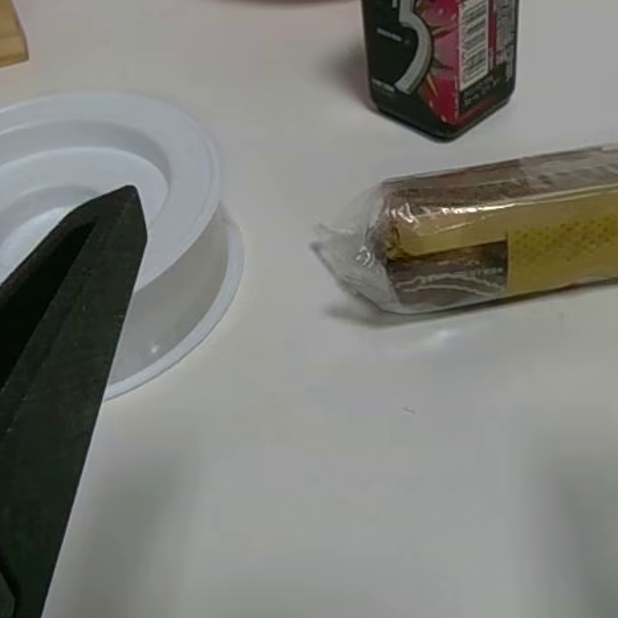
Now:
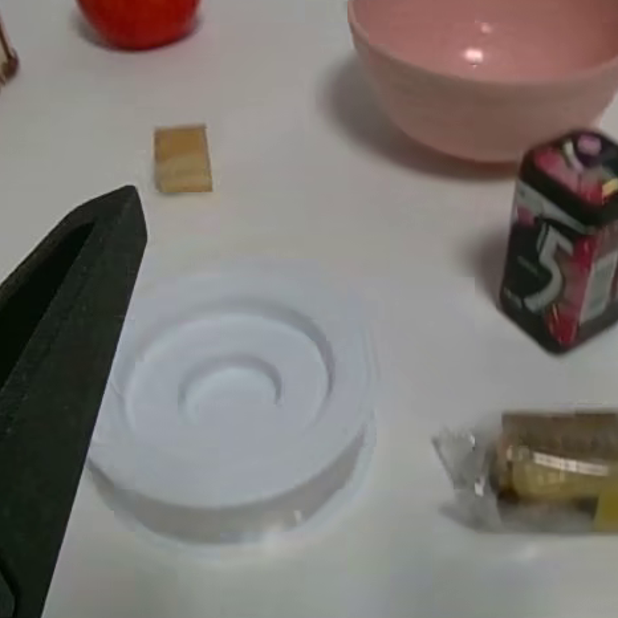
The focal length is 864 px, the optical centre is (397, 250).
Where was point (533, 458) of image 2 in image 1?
[421, 212]
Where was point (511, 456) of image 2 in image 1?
[394, 217]
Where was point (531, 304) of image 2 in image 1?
[403, 84]
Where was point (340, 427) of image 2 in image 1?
[182, 226]
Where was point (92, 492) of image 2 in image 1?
out of view
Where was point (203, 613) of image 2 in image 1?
hidden
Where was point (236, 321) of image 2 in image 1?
[51, 153]
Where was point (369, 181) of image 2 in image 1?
[210, 20]
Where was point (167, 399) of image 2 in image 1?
out of view
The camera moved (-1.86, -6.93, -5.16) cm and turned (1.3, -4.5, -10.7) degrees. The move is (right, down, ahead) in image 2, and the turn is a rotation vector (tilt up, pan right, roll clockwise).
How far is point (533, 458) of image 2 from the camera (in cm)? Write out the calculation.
In image 1: (421, 212)
Lens distortion: small
Corrected for the turn = (421, 212) rotated by (-1.3, 4.5, 10.7) degrees = (494, 243)
Disparity in y = 243 - 458 = -215 px
Pixels from centre = 243 - 250 = -7 px
Depth = (focal length · move down - pixels from centre · move ahead) / disparity = (864 · (-6.93) - (-7) · (-5.16)) / (-215) = (-5987.52 - 36.12) / (-215) = -6023.64 / (-215) = 28.0 cm
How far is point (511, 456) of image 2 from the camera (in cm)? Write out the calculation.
In image 1: (394, 217)
Lens distortion: small
Corrected for the turn = (394, 217) rotated by (-1.3, 4.5, 10.7) degrees = (466, 243)
Disparity in y = 243 - 456 = -213 px
Pixels from centre = 243 - 250 = -7 px
Depth = (focal length · move down - pixels from centre · move ahead) / disparity = (864 · (-6.93) - (-7) · (-5.16)) / (-213) = (-5987.52 - 36.12) / (-213) = -6023.64 / (-213) = 28.3 cm
